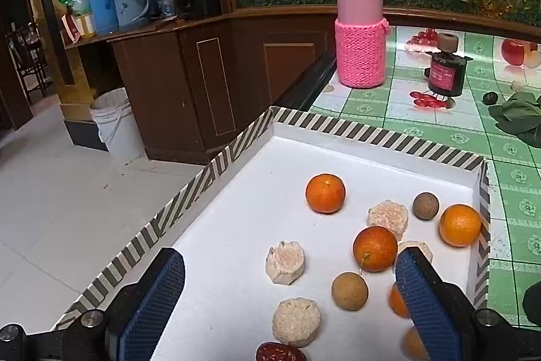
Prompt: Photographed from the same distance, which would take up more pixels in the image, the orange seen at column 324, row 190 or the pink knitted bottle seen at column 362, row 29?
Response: the pink knitted bottle

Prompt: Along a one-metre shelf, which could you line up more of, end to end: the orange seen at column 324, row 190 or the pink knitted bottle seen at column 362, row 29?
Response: the orange

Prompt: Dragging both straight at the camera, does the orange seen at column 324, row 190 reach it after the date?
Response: yes

